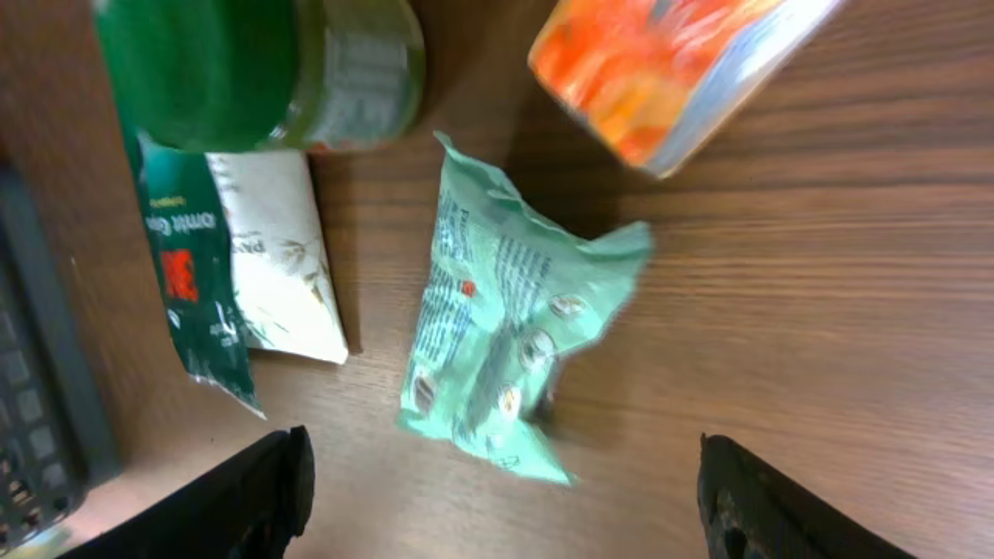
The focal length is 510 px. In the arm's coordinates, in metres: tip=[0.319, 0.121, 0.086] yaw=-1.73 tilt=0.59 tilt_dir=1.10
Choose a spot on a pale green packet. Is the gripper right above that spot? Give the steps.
Pale green packet: at (530, 288)
Spot straight below the gripper: (642, 323)
Gap right in the picture: about -0.020 m
Gap up in the picture: about 0.019 m
Picture right, in the arm's axes = (cos(yaw), sin(yaw)) = (cos(-1.73), sin(-1.73)) = (-0.159, -0.987)
Picture up, in the arm's axes = (-sin(yaw), cos(yaw)) = (0.987, -0.159)
Move = gap right * picture right + gap up * picture up = -0.020 * (-0.159, -0.987) + 0.019 * (0.987, -0.159) = (0.022, 0.017) m
New position = tip + move = (0.319, 0.121) + (0.022, 0.017) = (0.341, 0.138) m
Length of the move = sqrt(0.022^2 + 0.017^2) = 0.028 m
Lined up (within 0.02 m)? 0.028 >= 0.02, so no
